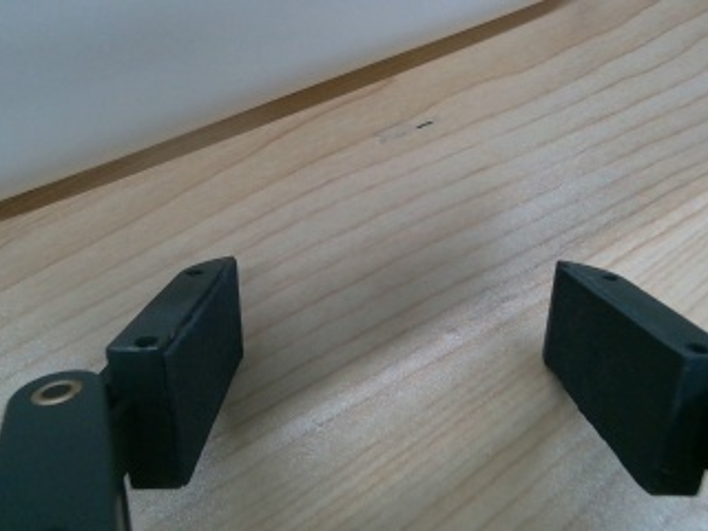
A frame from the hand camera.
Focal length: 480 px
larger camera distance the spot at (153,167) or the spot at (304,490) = The spot at (153,167)
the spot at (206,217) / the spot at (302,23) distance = 5 centimeters
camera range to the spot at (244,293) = 11 centimeters
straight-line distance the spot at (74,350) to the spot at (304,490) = 6 centimeters
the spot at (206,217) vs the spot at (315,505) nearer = The spot at (315,505)
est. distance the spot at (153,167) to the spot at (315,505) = 10 centimeters
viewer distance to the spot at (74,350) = 10 centimeters
